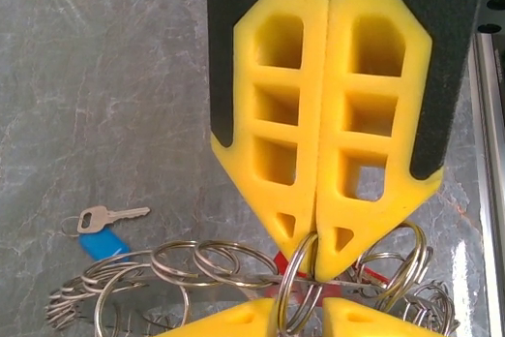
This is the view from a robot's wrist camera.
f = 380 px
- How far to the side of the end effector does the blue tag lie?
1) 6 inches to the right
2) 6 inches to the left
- 2
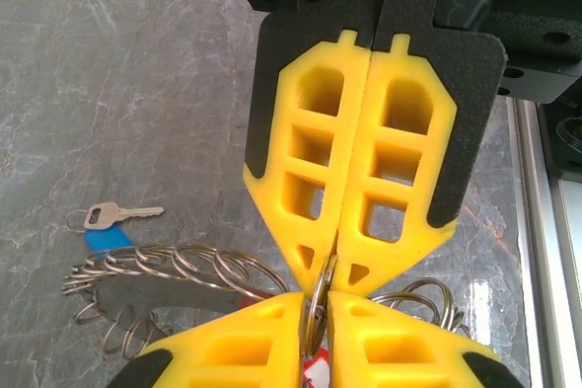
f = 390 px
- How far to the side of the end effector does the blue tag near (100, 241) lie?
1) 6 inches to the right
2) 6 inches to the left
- 2
